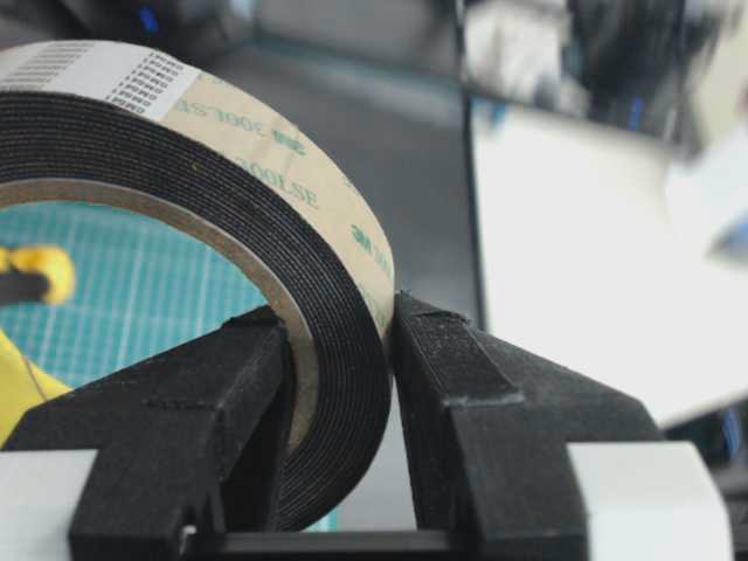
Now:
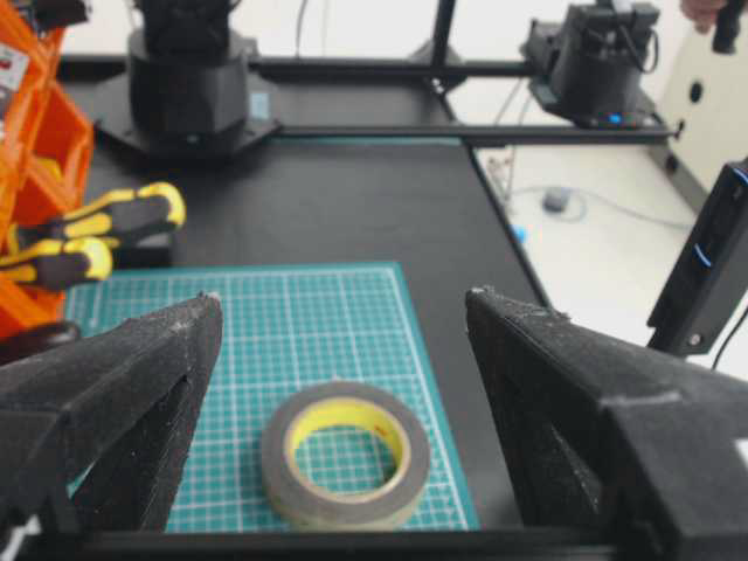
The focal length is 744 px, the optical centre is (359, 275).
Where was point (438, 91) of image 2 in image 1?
[459, 16]
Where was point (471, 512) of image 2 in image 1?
out of view
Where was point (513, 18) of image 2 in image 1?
out of view
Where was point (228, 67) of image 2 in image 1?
out of view
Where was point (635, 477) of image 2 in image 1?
on the gripper
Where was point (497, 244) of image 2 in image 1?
[460, 251]
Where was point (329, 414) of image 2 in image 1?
hidden
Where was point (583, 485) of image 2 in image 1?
on the gripper
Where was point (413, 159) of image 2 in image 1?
[402, 109]
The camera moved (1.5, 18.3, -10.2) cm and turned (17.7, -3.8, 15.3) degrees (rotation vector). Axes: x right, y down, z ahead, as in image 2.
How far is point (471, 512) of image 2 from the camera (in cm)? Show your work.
In image 1: out of view, so can't triangulate
Estimated depth ≈ 51.8 cm
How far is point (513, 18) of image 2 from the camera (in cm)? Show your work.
In image 1: out of view, so can't triangulate
Estimated depth ≈ 203.9 cm
